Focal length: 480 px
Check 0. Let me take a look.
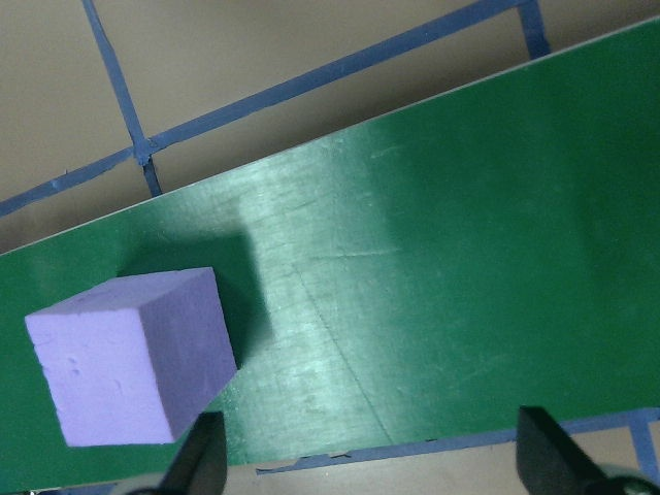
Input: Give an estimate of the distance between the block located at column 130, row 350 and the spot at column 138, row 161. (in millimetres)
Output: 169
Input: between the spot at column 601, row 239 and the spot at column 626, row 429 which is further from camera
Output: spot at column 626, row 429
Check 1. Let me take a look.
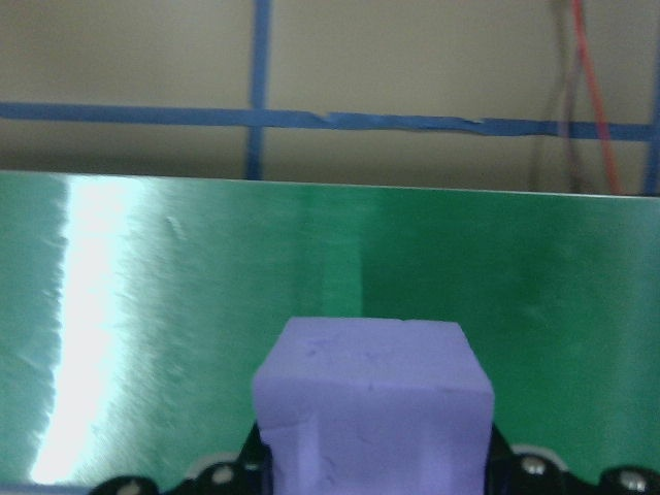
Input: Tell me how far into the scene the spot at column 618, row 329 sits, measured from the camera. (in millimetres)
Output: 224
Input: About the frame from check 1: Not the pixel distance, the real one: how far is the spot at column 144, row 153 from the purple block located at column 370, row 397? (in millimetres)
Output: 241
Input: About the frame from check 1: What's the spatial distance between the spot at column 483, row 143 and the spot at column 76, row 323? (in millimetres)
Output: 250
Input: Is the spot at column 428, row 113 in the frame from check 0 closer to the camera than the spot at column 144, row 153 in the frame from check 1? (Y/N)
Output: Y
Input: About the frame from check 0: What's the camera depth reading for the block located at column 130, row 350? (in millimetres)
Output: 190
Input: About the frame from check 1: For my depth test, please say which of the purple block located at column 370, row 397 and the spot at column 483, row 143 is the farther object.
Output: spot at column 483, row 143
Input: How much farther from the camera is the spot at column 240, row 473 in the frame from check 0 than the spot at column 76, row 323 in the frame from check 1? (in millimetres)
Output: 130
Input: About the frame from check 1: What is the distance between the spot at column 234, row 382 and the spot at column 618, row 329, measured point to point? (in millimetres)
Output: 183
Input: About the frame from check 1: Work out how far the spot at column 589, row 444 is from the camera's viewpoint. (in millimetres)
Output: 230
